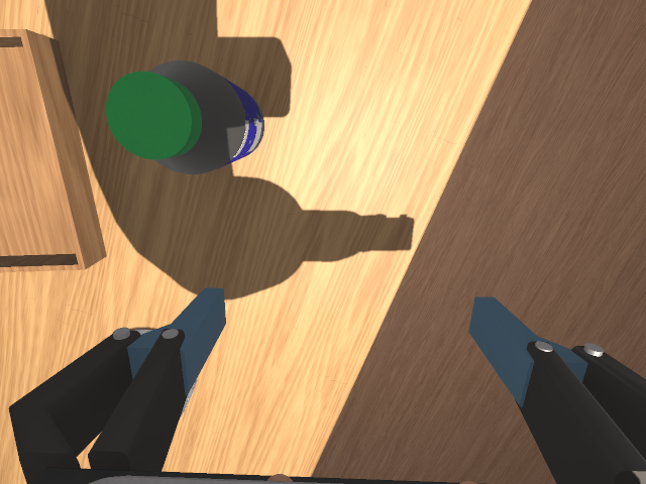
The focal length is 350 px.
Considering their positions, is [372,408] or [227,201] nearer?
[227,201]

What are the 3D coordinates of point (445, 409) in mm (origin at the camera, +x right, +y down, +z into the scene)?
(414, 567, 1177)

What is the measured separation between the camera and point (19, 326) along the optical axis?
0.294 meters

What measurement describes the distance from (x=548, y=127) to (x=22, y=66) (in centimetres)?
105.1

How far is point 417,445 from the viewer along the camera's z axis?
4.003ft

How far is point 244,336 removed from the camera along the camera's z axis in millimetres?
306

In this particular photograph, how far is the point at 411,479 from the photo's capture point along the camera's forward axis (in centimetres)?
126.9

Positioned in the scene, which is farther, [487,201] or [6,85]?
[487,201]

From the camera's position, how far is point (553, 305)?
106.9 centimetres

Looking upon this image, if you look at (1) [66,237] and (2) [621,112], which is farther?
(2) [621,112]

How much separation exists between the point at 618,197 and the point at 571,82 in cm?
35.3

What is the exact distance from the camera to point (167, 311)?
295 mm

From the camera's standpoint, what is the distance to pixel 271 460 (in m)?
0.350

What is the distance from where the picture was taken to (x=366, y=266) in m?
0.290

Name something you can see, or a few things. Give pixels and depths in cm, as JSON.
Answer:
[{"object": "bottle", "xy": [179, 121], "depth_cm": 12.6}]

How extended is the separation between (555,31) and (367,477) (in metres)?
1.473

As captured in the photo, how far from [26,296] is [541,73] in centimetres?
108.1

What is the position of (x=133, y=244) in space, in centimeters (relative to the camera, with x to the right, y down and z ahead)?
(-15.0, 0.2, 27.6)
